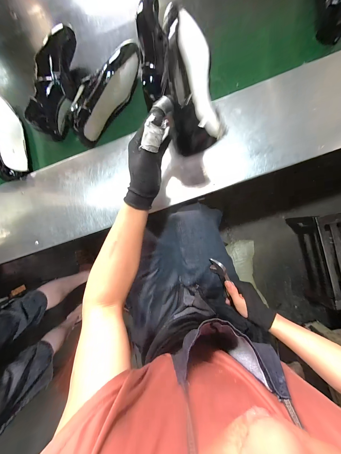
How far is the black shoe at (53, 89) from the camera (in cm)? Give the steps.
Edge pixels: (66, 24), (44, 134)
Actual size parallel to the image plane ≈ 31.2 cm
Apparent size = √((66 − 44)² + (134 − 24)²) = 112 px
Focal length ≈ 170 px
Depth = focal length × actual size / apparent size = 170 × 31.2 / 112 = 47.4 cm
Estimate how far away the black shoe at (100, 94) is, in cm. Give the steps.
Edge pixels: (138, 47), (74, 131)
Actual size parallel to the image plane ≈ 28.2 cm
Apparent size = √((138 − 74)² + (131 − 47)²) = 106 px
Depth = focal length × actual size / apparent size = 170 × 28.2 / 106 = 45.2 cm
